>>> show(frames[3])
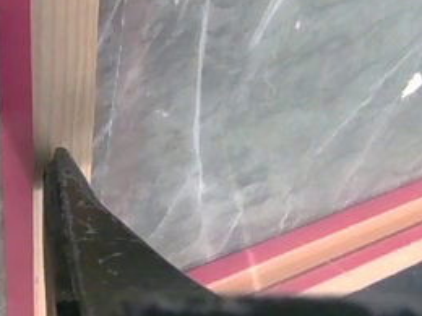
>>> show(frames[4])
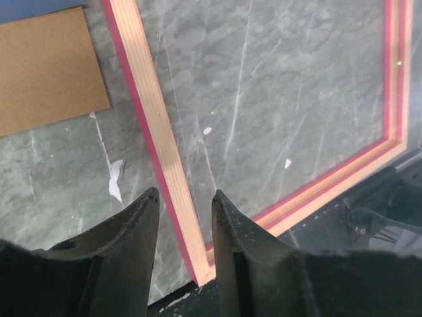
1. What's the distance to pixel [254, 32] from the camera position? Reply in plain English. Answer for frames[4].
From where the picture was taken, pixel [254, 32] is about 24.3 cm away.
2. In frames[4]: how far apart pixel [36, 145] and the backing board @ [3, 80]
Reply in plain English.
The segment joining pixel [36, 145] and the backing board @ [3, 80] has a length of 4.2 cm.
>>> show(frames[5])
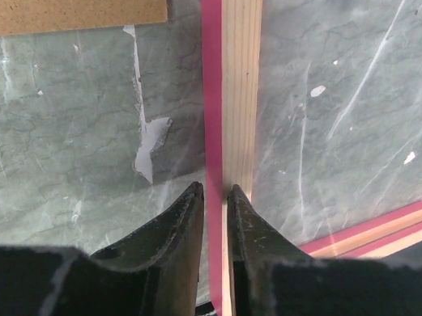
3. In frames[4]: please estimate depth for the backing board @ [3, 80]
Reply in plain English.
The depth at the backing board @ [3, 80] is 15.4 cm.
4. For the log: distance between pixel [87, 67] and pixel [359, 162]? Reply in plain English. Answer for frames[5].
Measured in 3D, the distance from pixel [87, 67] to pixel [359, 162] is 16.2 cm.
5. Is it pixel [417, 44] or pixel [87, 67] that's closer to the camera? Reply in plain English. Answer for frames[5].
Looking at pixel [417, 44] and pixel [87, 67], what sits nearer the lens is pixel [87, 67].
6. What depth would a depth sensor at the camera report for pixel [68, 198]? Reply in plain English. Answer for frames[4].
The depth at pixel [68, 198] is 19.0 cm.
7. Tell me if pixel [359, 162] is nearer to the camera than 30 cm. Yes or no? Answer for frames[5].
Yes.
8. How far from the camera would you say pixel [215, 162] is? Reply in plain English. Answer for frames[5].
The photo places pixel [215, 162] at a depth of 15.3 cm.
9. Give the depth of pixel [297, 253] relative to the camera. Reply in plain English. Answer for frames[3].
The distance from the camera to pixel [297, 253] is 26.3 cm.
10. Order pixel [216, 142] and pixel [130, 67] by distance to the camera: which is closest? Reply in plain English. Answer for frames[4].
Between pixel [216, 142] and pixel [130, 67], the one closer to the camera is pixel [130, 67].
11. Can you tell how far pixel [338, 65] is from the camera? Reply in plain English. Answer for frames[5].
The distance between the camera and pixel [338, 65] comes out to 16.2 cm.
